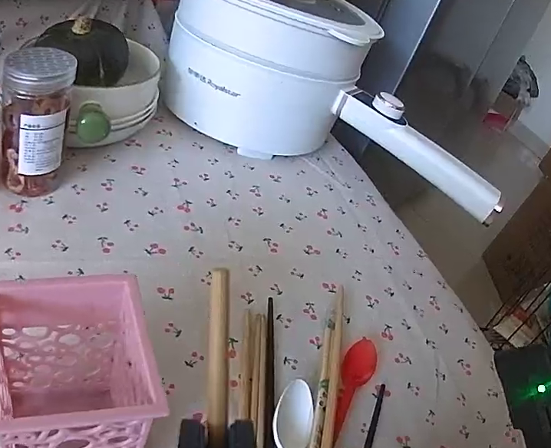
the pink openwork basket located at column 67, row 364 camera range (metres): 0.233
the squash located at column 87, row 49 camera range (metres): 0.405
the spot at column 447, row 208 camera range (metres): 1.368
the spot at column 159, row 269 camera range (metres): 0.363
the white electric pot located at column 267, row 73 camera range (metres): 0.458
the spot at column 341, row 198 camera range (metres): 0.541
